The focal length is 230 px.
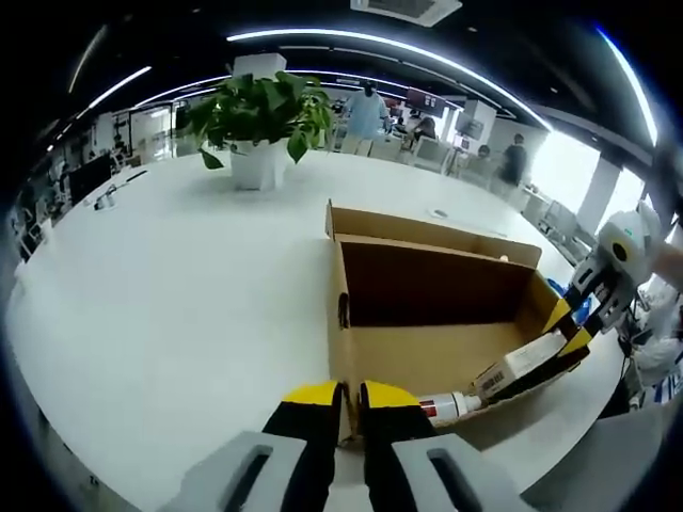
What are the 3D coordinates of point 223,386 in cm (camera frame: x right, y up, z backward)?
(-11.5, -9.8, -16.0)

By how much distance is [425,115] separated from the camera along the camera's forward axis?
2.44 meters

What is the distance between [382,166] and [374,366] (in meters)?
0.85

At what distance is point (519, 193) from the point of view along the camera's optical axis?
304.7 centimetres

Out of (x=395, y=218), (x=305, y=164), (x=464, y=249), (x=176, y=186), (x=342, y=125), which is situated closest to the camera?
(x=395, y=218)

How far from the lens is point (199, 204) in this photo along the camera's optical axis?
39.6 cm

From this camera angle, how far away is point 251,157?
409 millimetres

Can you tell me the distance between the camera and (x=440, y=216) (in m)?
0.54

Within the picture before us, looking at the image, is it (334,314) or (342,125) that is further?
(342,125)

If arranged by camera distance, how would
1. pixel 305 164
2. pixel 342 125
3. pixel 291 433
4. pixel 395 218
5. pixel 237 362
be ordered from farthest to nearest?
1. pixel 342 125
2. pixel 305 164
3. pixel 395 218
4. pixel 237 362
5. pixel 291 433

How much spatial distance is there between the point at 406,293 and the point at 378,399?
0.16m

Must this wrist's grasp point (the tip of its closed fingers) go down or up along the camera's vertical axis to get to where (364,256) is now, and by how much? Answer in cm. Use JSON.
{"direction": "up", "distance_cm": 6.9}

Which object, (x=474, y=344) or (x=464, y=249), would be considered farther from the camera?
(x=464, y=249)

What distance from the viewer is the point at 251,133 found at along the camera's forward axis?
34.5 centimetres

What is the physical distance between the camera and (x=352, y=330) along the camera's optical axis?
0.23m

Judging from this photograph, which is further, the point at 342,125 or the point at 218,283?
the point at 342,125

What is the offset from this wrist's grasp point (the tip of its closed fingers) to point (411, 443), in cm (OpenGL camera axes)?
(2.2, -0.2, 6.9)

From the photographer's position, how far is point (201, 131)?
0.978 feet

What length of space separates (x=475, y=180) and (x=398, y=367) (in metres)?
3.38

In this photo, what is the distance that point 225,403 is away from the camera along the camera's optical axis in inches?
5.89

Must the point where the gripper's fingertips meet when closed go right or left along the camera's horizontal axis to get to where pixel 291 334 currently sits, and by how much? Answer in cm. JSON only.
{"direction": "left", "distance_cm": 5.9}

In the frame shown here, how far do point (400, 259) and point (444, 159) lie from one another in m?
2.74

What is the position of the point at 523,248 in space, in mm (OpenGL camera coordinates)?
(275, 47, -282)

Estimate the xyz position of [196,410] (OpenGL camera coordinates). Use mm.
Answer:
(-135, -116, -136)

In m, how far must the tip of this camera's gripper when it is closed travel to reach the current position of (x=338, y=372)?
0.01

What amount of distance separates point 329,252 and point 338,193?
24.9 cm

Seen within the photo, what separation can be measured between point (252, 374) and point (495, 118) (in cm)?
690.9
